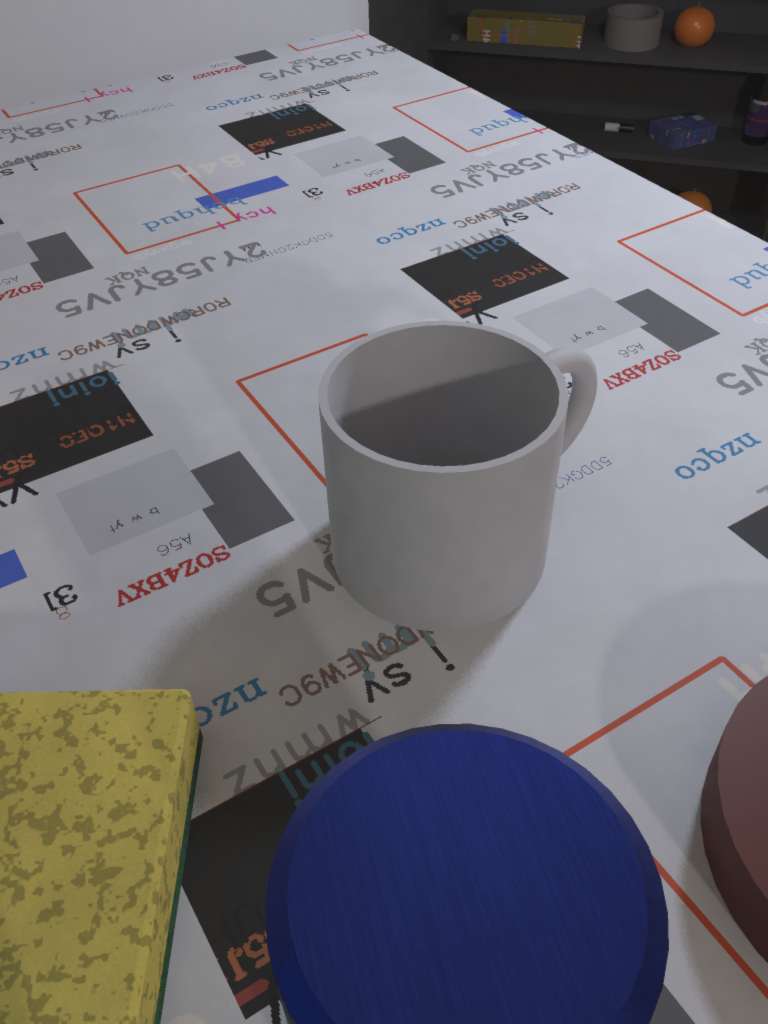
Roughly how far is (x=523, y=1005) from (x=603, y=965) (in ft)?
0.046

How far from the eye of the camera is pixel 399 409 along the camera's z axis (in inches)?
14.59

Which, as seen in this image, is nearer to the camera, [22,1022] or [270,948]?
[270,948]

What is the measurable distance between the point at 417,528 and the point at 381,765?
145 millimetres

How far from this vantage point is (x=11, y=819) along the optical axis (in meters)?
0.265

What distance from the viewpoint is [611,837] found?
0.157 m

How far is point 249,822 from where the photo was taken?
0.291m

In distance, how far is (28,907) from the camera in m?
0.247

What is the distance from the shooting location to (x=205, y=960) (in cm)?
26.2

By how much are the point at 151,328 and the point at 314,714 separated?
25.9 cm

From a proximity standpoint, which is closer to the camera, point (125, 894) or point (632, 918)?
point (632, 918)

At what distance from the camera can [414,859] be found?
6.11 inches

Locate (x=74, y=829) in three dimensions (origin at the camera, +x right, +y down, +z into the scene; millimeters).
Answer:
(-87, 89, 262)

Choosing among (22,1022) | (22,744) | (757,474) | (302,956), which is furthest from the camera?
(757,474)

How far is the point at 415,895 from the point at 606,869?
32 millimetres

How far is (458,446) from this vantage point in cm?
38.6

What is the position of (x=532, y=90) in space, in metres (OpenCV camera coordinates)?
(0.279, -0.792, 1.756)

